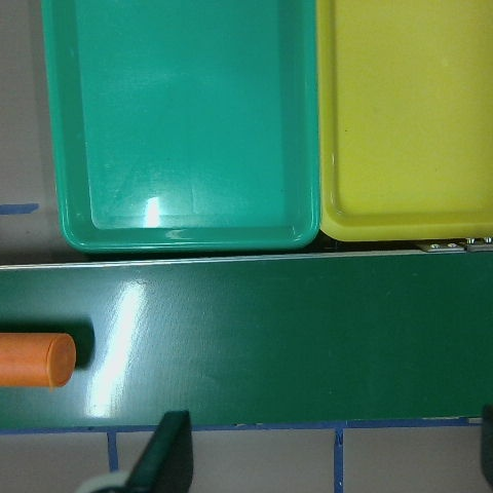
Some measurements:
Is the orange cylinder at (2, 358) at a distance of less than 69 centimeters from the tips of the gripper fingers? Answer: yes
